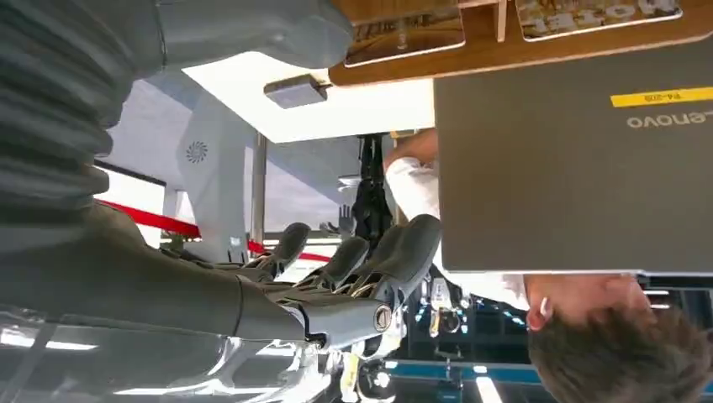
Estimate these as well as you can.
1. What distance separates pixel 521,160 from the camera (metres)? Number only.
0.298
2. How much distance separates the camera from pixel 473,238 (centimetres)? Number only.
27.6
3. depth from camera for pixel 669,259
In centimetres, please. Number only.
24.4
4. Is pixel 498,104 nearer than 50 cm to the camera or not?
yes
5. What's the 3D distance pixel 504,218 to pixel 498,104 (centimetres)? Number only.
11.3
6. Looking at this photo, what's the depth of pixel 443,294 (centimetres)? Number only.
415.9
